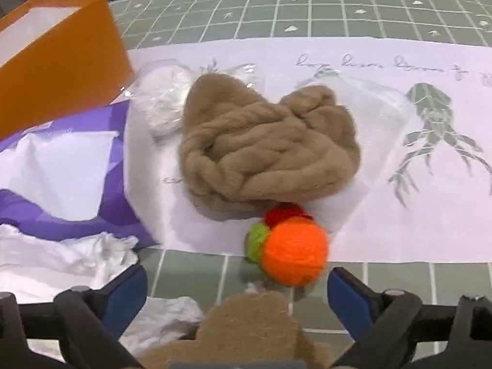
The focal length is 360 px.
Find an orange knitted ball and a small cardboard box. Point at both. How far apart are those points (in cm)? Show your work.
Orange knitted ball: pixel (293, 258), depth ~ 20.4 cm
Small cardboard box: pixel (54, 60), depth ~ 30.7 cm
Difference across the image ~ 27.0 cm
Depth difference = 30.7 - 20.4 = 10.3 cm
Distance = sqrt(difference across the image**2 + depth difference**2) = sqrt(27.0**2 + 10.3**2) = 28.9 cm
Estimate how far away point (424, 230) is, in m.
0.232
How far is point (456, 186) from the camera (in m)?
0.248
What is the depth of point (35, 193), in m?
0.196
